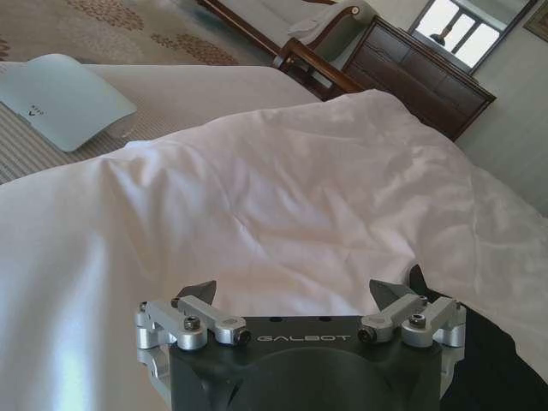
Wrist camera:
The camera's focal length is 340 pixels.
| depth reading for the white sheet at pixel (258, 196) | 390 mm. |
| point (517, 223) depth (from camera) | 977 mm. |
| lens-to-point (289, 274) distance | 347 mm. |
